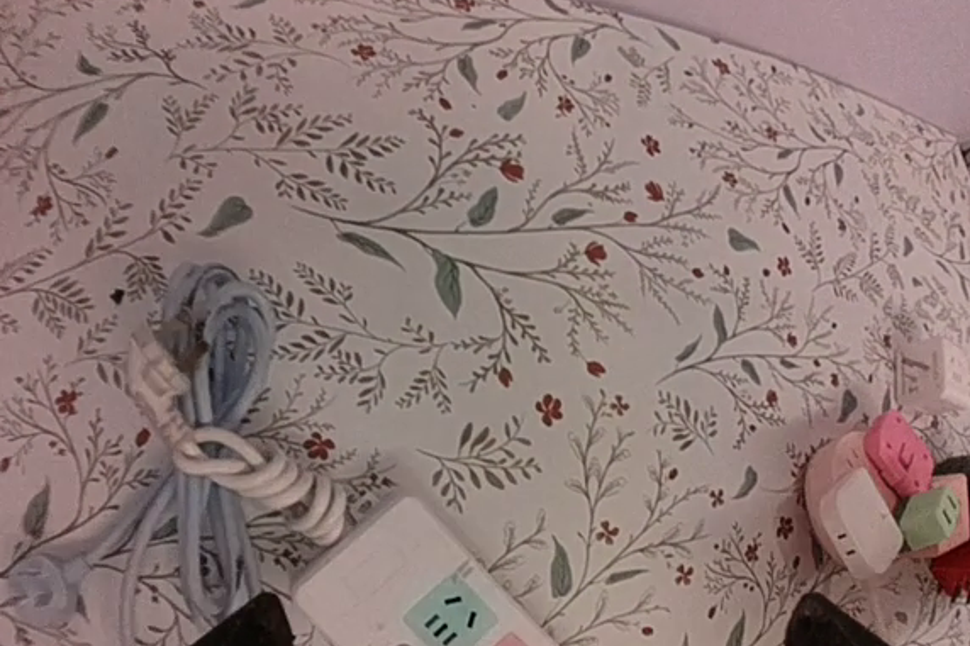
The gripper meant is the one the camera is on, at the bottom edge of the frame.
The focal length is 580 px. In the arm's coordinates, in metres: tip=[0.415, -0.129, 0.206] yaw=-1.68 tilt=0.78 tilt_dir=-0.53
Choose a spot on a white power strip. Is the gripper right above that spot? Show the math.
White power strip: at (397, 594)
Spot straight below the gripper: (396, 548)
Gap right in the image: about 0.001 m
Gap up in the image: about -0.022 m
Image right, in the arm's axes = (cos(yaw), sin(yaw)) = (cos(-1.68), sin(-1.68)) = (-0.109, -0.994)
Image up, in the arm's axes = (-sin(yaw), cos(yaw)) = (0.994, -0.109)
Move = gap right * image right + gap up * image up = 0.001 * (-0.109, -0.994) + (-0.022) * (0.994, -0.109) = (-0.022, 0.001) m
Target = tip + move = (0.415, -0.129) + (-0.022, 0.001) = (0.393, -0.128) m
Distance to move = sqrt((-0.022)^2 + 0.001^2) = 0.022 m
Lined up (within 0.02 m)? 0.022 >= 0.02, so no
